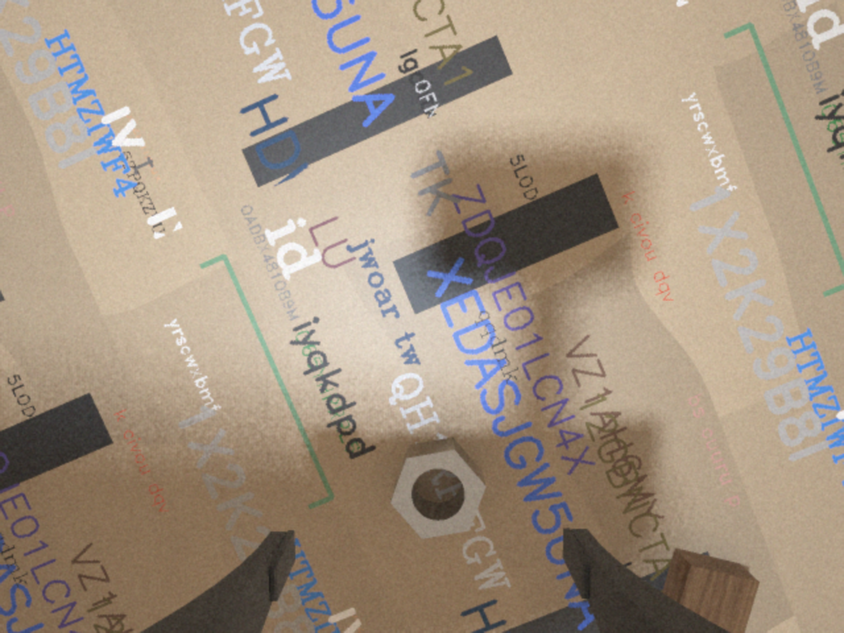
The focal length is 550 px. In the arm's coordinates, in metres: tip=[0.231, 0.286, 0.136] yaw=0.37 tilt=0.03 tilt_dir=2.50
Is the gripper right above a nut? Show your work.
Nut: at (447, 511)
Where the gripper would land: (430, 455)
Gap right in the picture ≈ 0.007 m
Gap up in the picture ≈ -0.020 m
Picture right, in the arm's axes = (cos(yaw), sin(yaw)) = (cos(0.37), sin(0.37)) = (0.932, 0.362)
Picture up, in the arm's axes = (-sin(yaw), cos(yaw)) = (-0.362, 0.932)
Move = gap right × picture right + gap up × picture up = 0.007 × (0.932, 0.362) + (-0.020) × (-0.362, 0.932) = (0.014, -0.016) m
Goal = tip + move = (0.231, 0.286) + (0.014, -0.016) = (0.245, 0.270) m
Length of the move = √(0.014² + (-0.016)²) = 0.021 m
Lined up (within 0.02 m)? 0.021 ≥ 0.02, so no
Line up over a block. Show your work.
Block: at (712, 588)
Where the gripper would land: (430, 455)
Gap right in the picture ≈ 0.109 m
Gap up in the picture ≈ -0.049 m
Picture right, in the arm's axes = (cos(yaw), sin(yaw)) = (cos(0.37), sin(0.37)) = (0.932, 0.362)
Picture up, in the arm's axes = (-sin(yaw), cos(yaw)) = (-0.362, 0.932)
Move = gap right × picture right + gap up × picture up = 0.109 × (0.932, 0.362) + (-0.049) × (-0.362, 0.932) = (0.119, -0.006) m
Goal = tip + move = (0.231, 0.286) + (0.119, -0.006) = (0.350, 0.280) m
Length of the move = √(0.119² + (-0.006)²) = 0.119 m
Lined up to begin with (within 0.02 m)? 0.119 ≥ 0.02, so no
